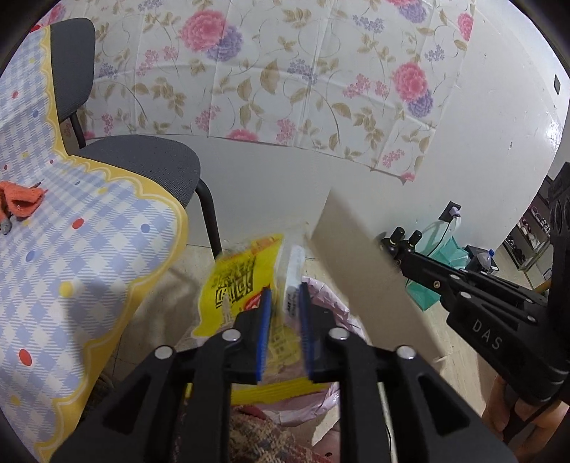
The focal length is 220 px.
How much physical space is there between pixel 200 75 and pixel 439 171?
73.6 cm

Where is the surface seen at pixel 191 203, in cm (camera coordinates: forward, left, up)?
(62.0, 28.3, 11.1)

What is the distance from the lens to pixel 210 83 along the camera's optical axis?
0.383 m

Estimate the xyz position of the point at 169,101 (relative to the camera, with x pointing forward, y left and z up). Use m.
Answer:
(0.396, 0.277, 0.333)

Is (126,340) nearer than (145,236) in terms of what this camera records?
No

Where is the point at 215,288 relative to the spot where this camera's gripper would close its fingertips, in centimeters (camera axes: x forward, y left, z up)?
(2.9, 5.2, -0.2)

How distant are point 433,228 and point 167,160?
0.906 metres

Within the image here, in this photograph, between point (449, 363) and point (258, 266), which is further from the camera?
point (449, 363)

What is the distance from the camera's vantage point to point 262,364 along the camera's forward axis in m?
0.066

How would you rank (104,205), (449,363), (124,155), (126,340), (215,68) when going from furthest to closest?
(449,363), (126,340), (215,68), (124,155), (104,205)

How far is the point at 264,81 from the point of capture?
39.2 centimetres

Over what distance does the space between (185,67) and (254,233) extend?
0.544 metres

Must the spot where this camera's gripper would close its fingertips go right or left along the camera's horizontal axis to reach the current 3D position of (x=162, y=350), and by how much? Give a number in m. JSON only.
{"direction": "left", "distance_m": 0.043}

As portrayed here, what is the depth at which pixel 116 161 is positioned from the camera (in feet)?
0.768

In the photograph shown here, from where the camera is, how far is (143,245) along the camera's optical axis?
17.7cm

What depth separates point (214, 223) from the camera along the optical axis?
0.348 metres

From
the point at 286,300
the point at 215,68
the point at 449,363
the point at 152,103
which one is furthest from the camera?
the point at 449,363

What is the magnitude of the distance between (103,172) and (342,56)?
20.04 inches

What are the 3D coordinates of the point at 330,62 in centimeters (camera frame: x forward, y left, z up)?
(35.9, -10.2, 39.4)

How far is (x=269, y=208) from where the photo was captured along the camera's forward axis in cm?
65.3

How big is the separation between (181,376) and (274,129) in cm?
52.6

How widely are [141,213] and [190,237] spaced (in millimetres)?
570

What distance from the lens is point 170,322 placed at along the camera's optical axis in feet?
1.799

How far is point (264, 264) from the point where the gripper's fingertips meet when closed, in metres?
0.026

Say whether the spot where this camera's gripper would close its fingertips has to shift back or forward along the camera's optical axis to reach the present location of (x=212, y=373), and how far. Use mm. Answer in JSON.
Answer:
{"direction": "back", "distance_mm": 74}

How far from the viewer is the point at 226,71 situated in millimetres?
365

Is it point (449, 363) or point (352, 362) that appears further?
point (449, 363)
